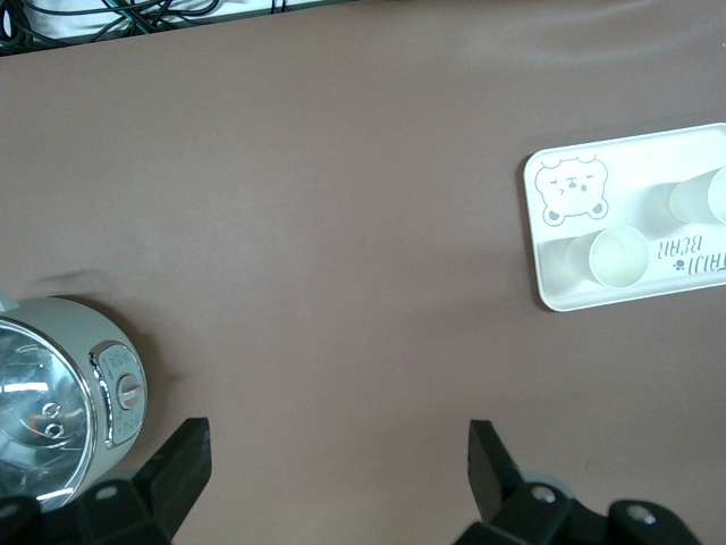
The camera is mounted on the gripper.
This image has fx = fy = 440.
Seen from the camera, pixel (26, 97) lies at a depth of 57 centimetres.
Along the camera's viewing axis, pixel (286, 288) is 60 centimetres out.
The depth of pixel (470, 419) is 62 centimetres.
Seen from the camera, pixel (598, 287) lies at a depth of 61 centimetres.
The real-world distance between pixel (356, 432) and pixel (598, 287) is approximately 39 centimetres.
